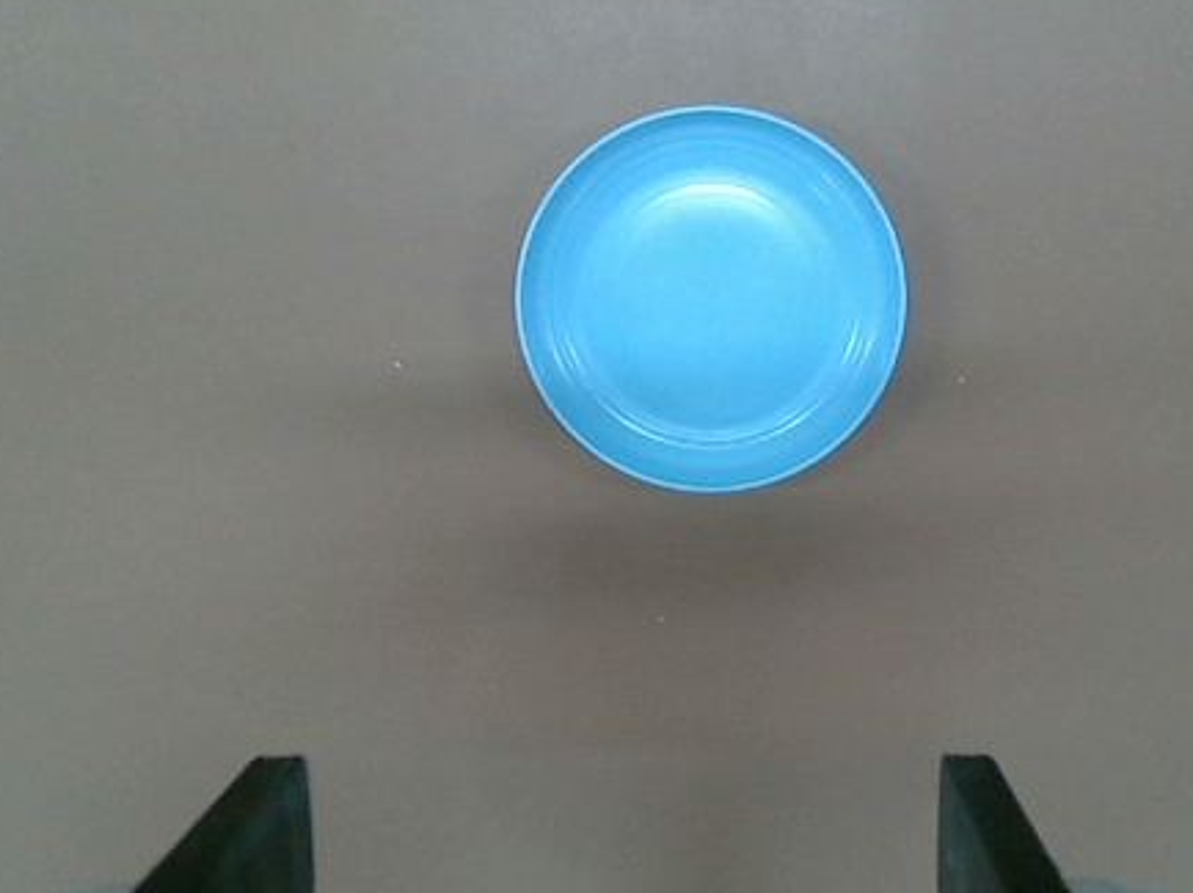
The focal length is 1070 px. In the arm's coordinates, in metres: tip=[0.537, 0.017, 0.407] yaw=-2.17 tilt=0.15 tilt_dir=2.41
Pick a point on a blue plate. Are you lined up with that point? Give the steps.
Blue plate: pixel (712, 299)
Where the gripper would land: (690, 312)
Error right in the picture: about 0.011 m
Error up in the picture: about 0.007 m
Picture right, in the arm's axes = (cos(yaw), sin(yaw)) = (cos(-2.17), sin(-2.17)) = (-0.564, -0.826)
Picture up, in the arm's axes = (-sin(yaw), cos(yaw)) = (0.826, -0.564)
Move = error right * picture right + error up * picture up = 0.011 * (-0.564, -0.826) + 0.007 * (0.826, -0.564) = (0.000, -0.013) m
New position = tip + move = (0.537, 0.017) + (0.000, -0.013) = (0.537, 0.004) m
Distance to move = sqrt(0.000^2 + (-0.013)^2) = 0.013 m
Lined up (within 0.02 m)? 0.013 < 0.02, so yes
